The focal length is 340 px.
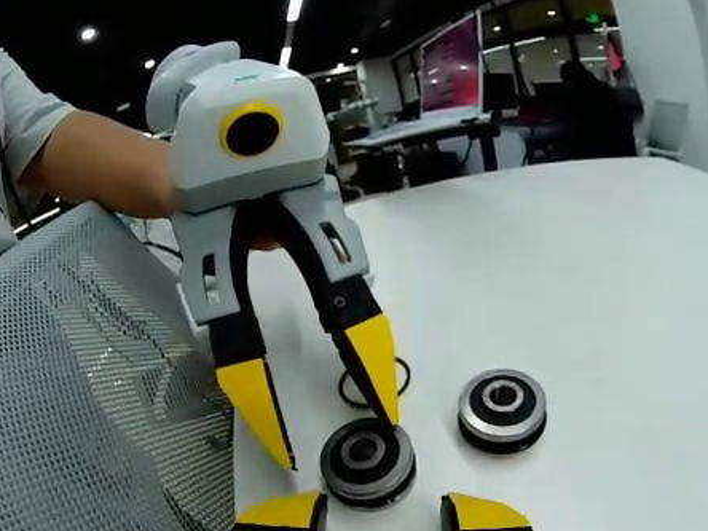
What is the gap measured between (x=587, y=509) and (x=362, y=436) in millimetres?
107

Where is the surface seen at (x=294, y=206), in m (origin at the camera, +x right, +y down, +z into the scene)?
(-0.030, -0.030, 0.168)

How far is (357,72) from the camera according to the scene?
3.828 metres

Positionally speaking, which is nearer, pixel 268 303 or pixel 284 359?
pixel 284 359

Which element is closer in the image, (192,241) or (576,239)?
(192,241)

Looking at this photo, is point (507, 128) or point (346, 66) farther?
point (346, 66)

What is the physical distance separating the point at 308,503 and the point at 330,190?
14.6 cm

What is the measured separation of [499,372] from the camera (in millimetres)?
150

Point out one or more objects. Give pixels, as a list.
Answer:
- thin black rubber ring (353, 399)

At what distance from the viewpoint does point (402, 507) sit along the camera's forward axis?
0.116 meters

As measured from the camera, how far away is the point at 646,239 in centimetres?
26.7

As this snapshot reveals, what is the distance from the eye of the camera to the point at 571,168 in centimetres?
57.8

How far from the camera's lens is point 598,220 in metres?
0.329

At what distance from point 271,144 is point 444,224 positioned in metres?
0.296

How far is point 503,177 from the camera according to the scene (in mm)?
567

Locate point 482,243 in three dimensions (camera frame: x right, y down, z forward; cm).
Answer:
(13.0, -2.6, 32.8)

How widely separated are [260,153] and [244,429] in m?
0.155

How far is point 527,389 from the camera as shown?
134 millimetres
